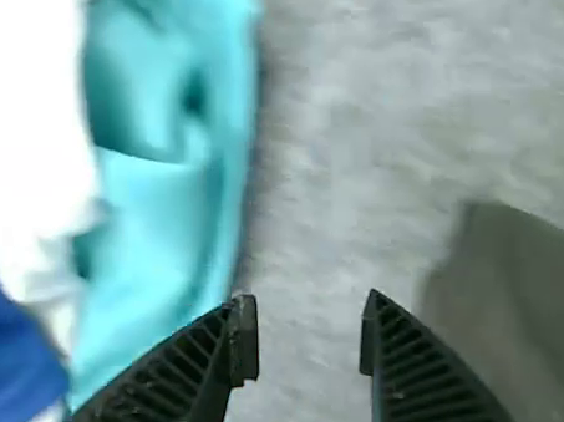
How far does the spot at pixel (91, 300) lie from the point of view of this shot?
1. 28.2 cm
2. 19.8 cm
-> 2.
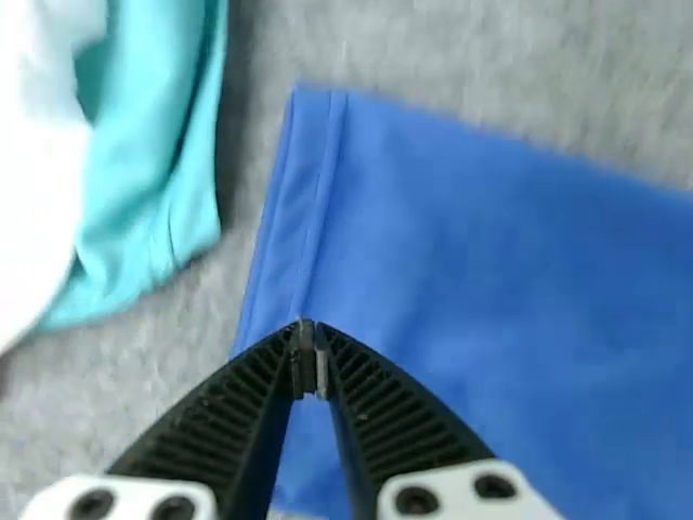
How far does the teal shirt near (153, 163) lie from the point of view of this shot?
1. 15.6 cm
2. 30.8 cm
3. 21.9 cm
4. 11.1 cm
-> 1.
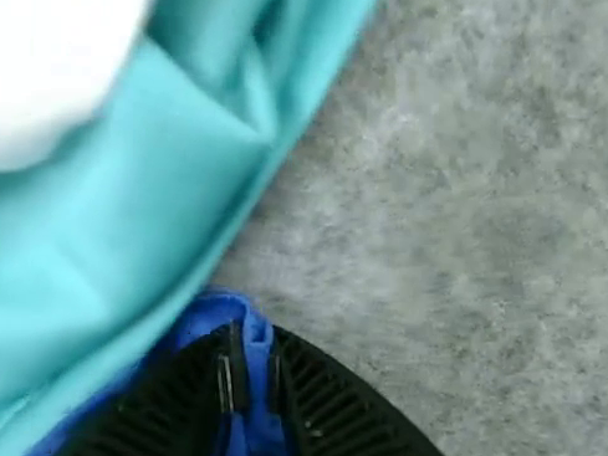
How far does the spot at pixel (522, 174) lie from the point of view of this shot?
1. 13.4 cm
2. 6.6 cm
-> 1.
